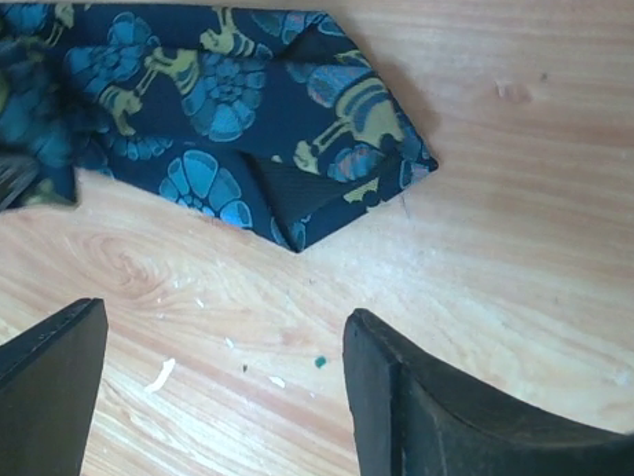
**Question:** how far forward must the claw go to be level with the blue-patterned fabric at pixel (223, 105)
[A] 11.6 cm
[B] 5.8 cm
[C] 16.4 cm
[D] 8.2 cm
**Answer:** [D]

